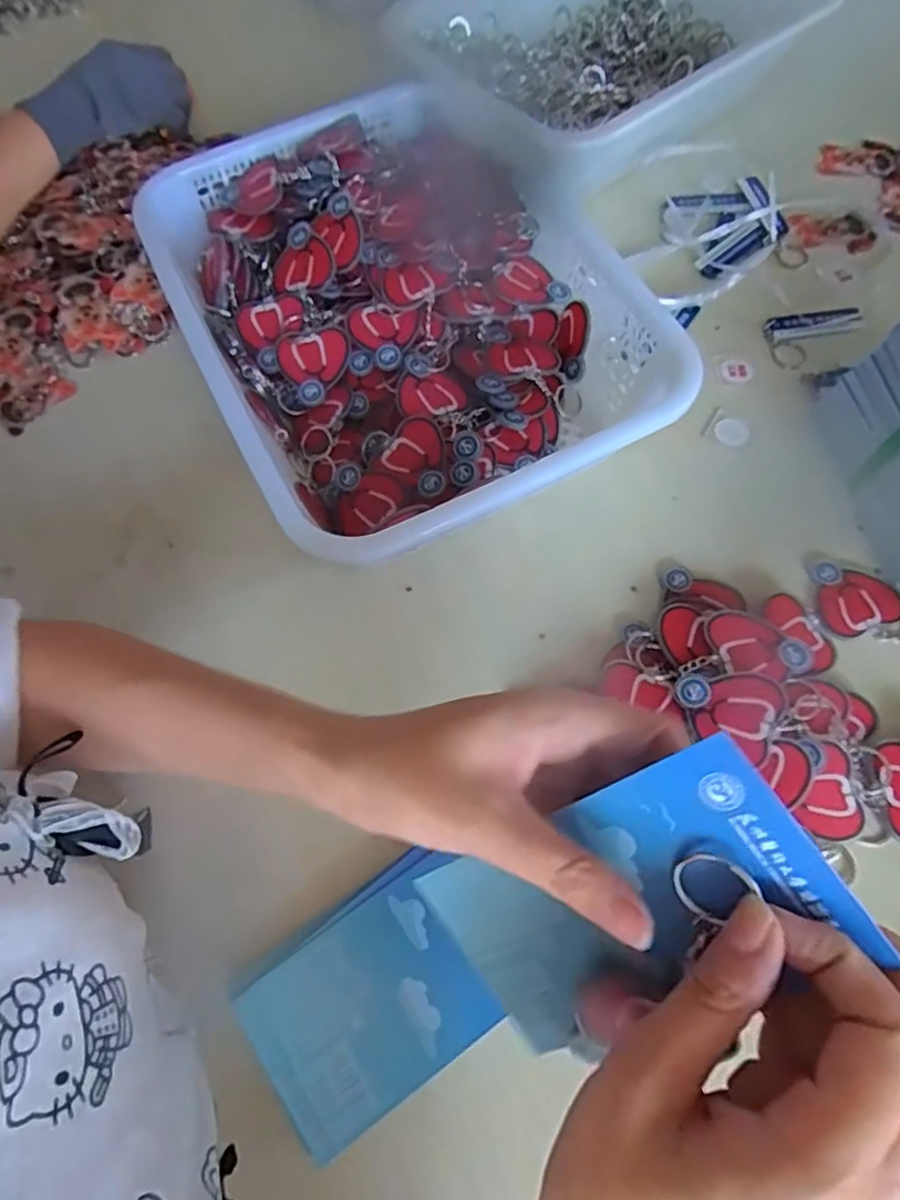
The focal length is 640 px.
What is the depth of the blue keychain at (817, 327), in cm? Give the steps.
Edge pixels: (762, 334), (864, 322)
Actual size ≈ 7.6 cm
Apparent size = sqrt((864 - 762)^2 + (334 - 322)^2) = 103 px
Distance = focal length * actual size / apparent size = 640 * 7.6 / 103 = 47.2 cm
